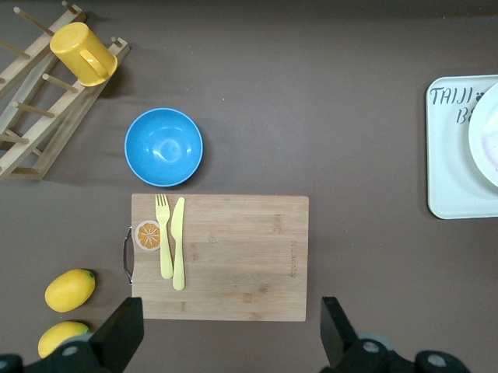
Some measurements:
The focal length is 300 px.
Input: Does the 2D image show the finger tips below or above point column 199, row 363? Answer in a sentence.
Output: In the 2D image, the finger tips are above point column 199, row 363.
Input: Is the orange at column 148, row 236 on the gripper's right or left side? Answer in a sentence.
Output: For alignment with the orange at column 148, row 236, the direction of travel is left.
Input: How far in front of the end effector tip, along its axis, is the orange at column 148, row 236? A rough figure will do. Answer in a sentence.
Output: Along the gripper's pointing direction, the orange at column 148, row 236 lies ahead of the fingertips by 389 mm.
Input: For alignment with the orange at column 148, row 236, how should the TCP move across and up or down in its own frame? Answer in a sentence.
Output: The alignment correction needed for the orange at column 148, row 236 in the gripper's frame is 182 mm left and 59 mm down.
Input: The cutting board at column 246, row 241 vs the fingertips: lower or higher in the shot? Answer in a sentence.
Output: The cutting board at column 246, row 241 is higher in the shot.
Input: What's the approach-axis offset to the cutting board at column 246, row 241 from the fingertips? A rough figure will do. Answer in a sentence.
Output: In the pointing direction, the distance still to close between the jaws and the cutting board is 392 mm.
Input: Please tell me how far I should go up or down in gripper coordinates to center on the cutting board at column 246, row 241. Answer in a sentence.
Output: For the arm to point straight at the cutting board at column 246, row 241, its up/down shift in the gripper's own frame is 68 mm down.
